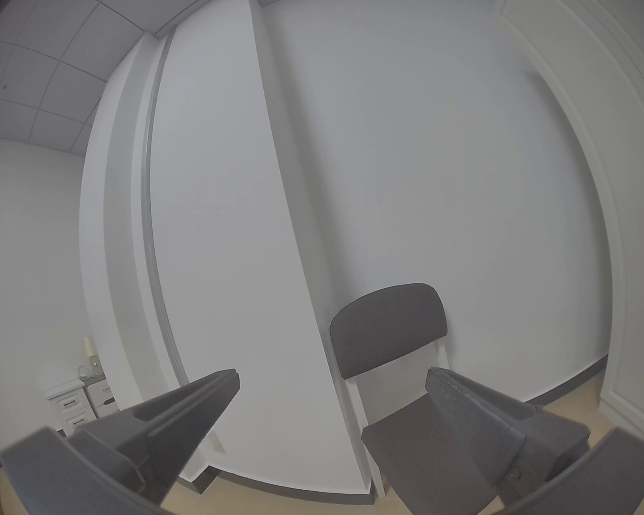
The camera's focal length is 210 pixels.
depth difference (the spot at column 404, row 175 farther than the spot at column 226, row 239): 126 millimeters
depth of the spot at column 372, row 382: 739 millimeters
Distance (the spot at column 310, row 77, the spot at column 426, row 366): 1383 millimeters
